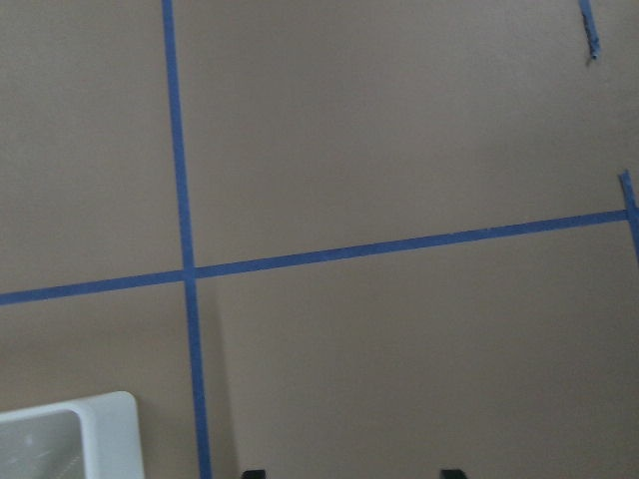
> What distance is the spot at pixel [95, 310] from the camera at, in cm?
around 39.9 centimeters
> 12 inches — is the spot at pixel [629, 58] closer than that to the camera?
no
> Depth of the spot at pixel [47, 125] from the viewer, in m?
around 0.421 meters
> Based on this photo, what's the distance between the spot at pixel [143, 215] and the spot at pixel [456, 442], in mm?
around 333 millimeters
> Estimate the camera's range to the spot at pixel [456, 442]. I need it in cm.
around 38.8 centimeters
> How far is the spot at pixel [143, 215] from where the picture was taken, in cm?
around 41.1 centimeters
